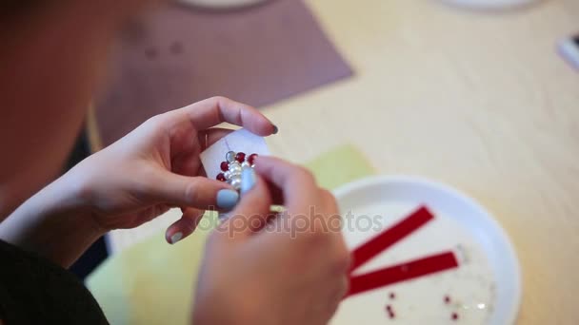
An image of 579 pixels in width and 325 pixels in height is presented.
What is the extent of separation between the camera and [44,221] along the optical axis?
1.58 ft

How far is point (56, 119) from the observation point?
0.33 meters

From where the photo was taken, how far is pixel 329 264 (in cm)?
36

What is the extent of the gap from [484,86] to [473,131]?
9 cm

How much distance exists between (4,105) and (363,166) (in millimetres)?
452

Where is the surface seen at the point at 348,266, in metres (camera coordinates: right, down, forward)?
(0.05, 0.08, 0.38)

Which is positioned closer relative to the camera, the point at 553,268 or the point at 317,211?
the point at 317,211

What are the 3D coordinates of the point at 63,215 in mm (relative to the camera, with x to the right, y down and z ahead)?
(-222, 52, 481)

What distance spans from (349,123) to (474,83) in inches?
8.0

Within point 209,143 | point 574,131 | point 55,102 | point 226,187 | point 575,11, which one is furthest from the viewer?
point 575,11

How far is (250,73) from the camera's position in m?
0.78

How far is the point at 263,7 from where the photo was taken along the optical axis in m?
0.90

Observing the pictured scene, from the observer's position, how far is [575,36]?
0.76 m

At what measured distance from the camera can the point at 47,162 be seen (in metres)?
0.36

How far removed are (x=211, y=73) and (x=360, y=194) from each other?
1.08ft

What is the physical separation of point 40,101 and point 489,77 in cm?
63

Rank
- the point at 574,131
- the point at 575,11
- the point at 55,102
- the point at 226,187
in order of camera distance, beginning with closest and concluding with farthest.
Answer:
the point at 55,102
the point at 226,187
the point at 574,131
the point at 575,11

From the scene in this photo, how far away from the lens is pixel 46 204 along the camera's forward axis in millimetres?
477

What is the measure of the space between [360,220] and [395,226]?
0.04 meters

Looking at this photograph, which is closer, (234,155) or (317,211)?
(317,211)

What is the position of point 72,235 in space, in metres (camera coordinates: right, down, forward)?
(-0.22, 0.07, 0.50)

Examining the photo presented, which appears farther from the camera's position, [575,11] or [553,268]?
[575,11]

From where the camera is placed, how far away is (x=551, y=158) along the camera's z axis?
0.63 m
